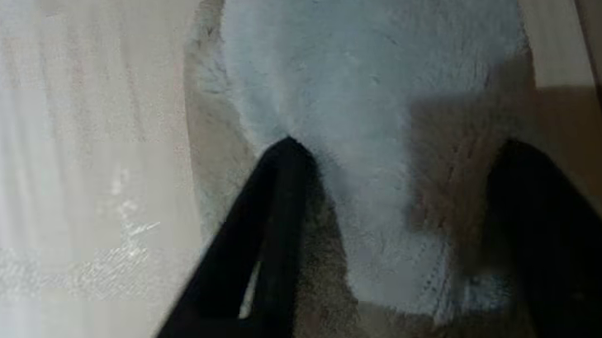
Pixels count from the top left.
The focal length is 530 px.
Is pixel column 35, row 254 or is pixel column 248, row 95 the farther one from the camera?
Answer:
pixel column 35, row 254
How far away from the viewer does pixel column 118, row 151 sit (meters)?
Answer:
0.184
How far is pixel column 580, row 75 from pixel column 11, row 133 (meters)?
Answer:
0.190
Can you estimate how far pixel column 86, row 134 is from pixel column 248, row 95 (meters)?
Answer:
0.077
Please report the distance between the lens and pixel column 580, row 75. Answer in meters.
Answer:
0.167
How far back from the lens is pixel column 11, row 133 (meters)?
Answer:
0.188
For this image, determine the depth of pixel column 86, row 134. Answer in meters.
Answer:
0.185
